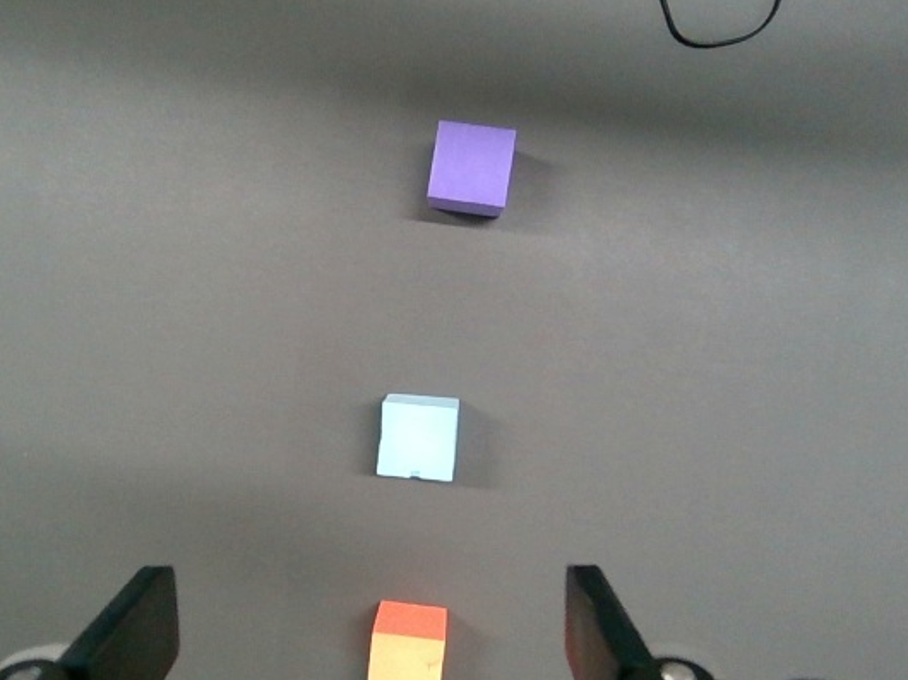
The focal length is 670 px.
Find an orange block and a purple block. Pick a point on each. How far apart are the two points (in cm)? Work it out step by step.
Orange block: at (410, 631), depth ~ 55.0 cm
Purple block: at (471, 160), depth ~ 52.1 cm
Difference in the image plane ~ 38.6 cm
Depth difference = 55.0 - 52.1 = 2.9 cm
Distance = sqrt(difference in the image plane**2 + depth difference**2) = sqrt(38.6**2 + 2.9**2) = 38.7 cm
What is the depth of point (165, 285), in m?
0.60
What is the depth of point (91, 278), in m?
0.61
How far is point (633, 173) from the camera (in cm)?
56.5
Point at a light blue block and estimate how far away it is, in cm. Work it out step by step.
Pixel: (418, 442)
Edges: (381, 434), (456, 440)
Span in pixels = sqrt((456 - 381)**2 + (440 - 434)**2) = 75 px
Real span ~ 5.9 cm
Depth = focal length * real span / span in pixels = 670 * 5.9 / 75 = 52.7 cm
